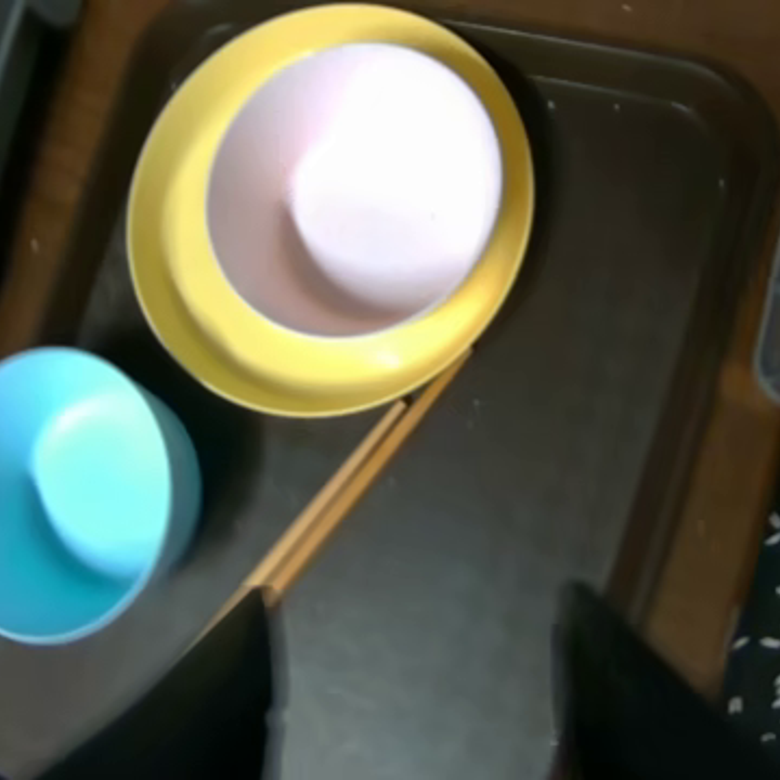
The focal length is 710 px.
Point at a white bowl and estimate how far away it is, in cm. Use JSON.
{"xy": [356, 174], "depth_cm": 31.4}
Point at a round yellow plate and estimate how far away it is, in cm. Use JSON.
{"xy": [297, 375], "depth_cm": 31.4}
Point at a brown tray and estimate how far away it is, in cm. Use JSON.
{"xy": [525, 499], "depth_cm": 29.0}
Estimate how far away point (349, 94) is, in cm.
29.9
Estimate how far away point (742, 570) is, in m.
0.269
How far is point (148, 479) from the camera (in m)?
0.329
